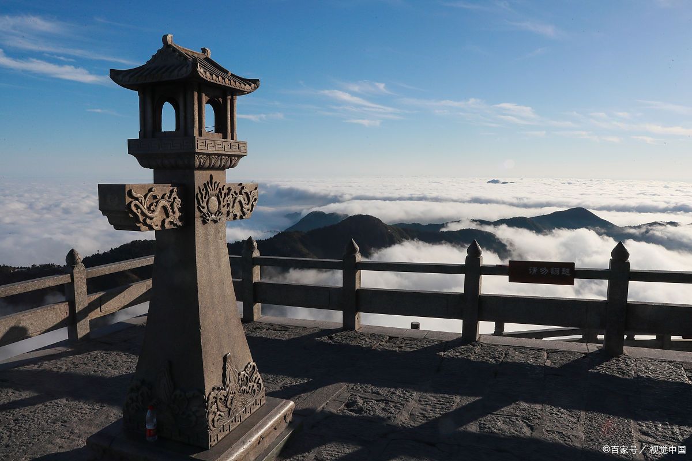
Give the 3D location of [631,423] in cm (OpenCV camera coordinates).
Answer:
(347, 235, 570)

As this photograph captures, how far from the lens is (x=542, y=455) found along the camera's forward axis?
16.5ft

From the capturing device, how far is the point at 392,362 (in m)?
7.67

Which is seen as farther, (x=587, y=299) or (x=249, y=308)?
(x=249, y=308)

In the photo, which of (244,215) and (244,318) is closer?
(244,215)

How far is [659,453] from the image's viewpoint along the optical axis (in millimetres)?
5074

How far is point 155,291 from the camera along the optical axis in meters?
4.73

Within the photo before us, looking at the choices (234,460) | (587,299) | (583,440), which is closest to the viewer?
(234,460)

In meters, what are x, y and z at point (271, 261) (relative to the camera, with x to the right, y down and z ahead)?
(-1.58, 0.66, 9.98)

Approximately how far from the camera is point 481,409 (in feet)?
19.9

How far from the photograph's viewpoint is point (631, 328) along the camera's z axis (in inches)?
314

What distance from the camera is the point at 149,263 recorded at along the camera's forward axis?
32.4ft

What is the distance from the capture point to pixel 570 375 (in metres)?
7.14

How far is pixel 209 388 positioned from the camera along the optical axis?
4.55 metres

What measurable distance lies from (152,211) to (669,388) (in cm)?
724

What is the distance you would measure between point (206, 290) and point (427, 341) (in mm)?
5211

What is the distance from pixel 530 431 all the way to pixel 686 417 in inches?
83.6

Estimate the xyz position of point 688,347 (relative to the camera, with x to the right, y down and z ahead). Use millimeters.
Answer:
(9526, 3250, 13016)

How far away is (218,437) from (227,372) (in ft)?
2.01

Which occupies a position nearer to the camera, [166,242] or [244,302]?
[166,242]

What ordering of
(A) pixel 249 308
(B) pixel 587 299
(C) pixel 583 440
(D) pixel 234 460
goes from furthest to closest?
(A) pixel 249 308, (B) pixel 587 299, (C) pixel 583 440, (D) pixel 234 460

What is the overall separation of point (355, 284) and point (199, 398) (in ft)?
16.3

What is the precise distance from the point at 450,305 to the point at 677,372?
11.8 feet
